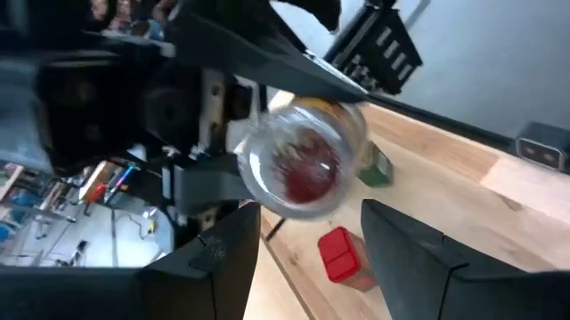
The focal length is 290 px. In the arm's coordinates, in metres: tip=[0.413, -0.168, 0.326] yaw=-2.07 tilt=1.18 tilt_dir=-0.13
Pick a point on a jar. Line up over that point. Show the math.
Jar: pixel (298, 160)
Going straight down, the gripper lands at: (313, 212)
Error right in the image ≈ 0.009 m, after correcting for the viewing angle (in raw pixels, the point is left of the landing spot)
Error up in the image ≈ 0.009 m
Image right, in the arm's axes = (cos(yaw), sin(yaw)) = (cos(-2.07), sin(-2.07)) = (-0.479, -0.878)
Image up, in the arm's axes = (-sin(yaw), cos(yaw)) = (0.878, -0.479)
Move = error right × image right + error up × image up = 0.009 × (-0.479, -0.878) + 0.009 × (0.878, -0.479) = (0.004, -0.012) m
Goal = tip + move = (0.413, -0.168) + (0.004, -0.012) = (0.417, -0.180) m
Length of the move = √(0.004² + (-0.012)²) = 0.013 m
Lined up before moving (within 0.02 m)? 0.013 < 0.02, so yes
